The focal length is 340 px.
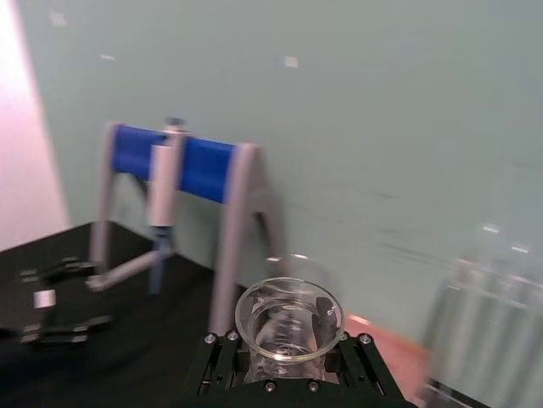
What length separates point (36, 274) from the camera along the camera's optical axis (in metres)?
0.360

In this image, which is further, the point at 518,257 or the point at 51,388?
the point at 51,388

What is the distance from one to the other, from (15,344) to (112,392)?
17.4cm

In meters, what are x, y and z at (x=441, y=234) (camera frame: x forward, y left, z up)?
(0.352, -0.182, -0.032)

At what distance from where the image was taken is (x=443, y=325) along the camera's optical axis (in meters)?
0.369

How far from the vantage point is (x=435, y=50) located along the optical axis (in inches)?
12.02

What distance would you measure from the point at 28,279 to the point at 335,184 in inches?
14.28

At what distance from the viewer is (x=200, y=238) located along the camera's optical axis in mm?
622

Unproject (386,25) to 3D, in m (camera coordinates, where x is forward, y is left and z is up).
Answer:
(0.324, -0.115, 0.175)

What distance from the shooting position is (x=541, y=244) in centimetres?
30.0

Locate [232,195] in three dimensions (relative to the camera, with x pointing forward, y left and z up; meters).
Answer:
(0.369, 0.041, 0.010)

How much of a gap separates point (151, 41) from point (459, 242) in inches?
21.06

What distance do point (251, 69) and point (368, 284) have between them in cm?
31.8

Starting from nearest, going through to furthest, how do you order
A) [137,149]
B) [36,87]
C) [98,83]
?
[137,149]
[98,83]
[36,87]

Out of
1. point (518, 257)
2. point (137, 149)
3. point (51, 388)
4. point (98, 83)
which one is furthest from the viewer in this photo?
point (98, 83)

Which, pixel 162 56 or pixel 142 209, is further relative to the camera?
pixel 142 209

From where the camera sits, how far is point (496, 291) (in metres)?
0.325

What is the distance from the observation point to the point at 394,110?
1.128 feet

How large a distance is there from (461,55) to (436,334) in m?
0.296

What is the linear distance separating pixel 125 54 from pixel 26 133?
1.674 ft

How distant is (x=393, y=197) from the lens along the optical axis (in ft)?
1.222

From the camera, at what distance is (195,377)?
121 mm

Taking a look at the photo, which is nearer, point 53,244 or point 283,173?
point 283,173
